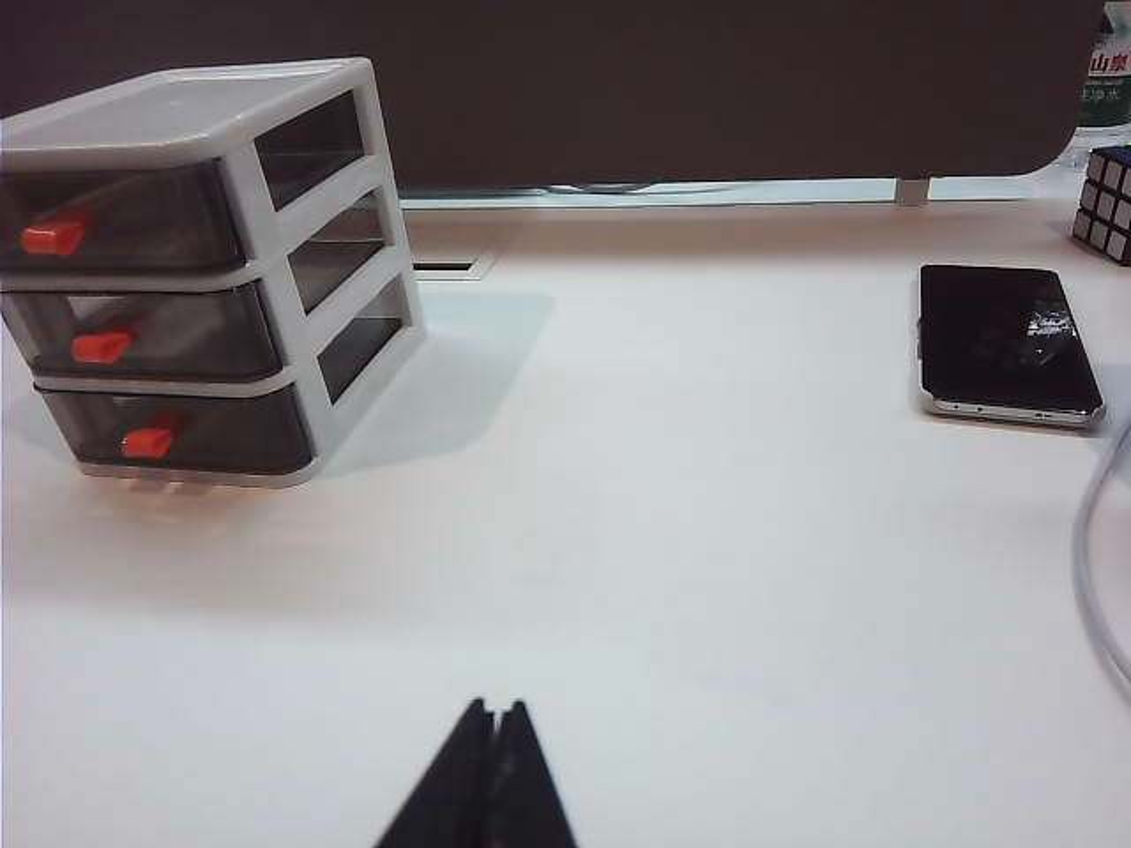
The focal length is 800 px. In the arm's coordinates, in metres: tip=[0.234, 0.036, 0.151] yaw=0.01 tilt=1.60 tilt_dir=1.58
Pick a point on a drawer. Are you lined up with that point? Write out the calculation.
Drawer: at (195, 433)
Going straight down, the gripper lands: below the picture
Gap right in the picture ~ -0.178 m
Gap up in the picture ~ 0.253 m
Picture right, in the arm's axes = (cos(yaw), sin(yaw)) = (cos(0.01), sin(0.01)) = (1.000, 0.010)
Picture up, in the arm's axes = (-sin(yaw), cos(yaw)) = (-0.010, 1.000)
Move = gap right * picture right + gap up * picture up = -0.178 * (1.000, 0.010) + 0.253 * (-0.010, 1.000) = (-0.181, 0.251) m
New position = tip + move = (0.234, 0.036) + (-0.181, 0.251) = (0.053, 0.287) m
Distance to move = sqrt((-0.181)**2 + 0.251**2) = 0.309 m
Lined up (within 0.02 m)? 0.309 >= 0.02, so no
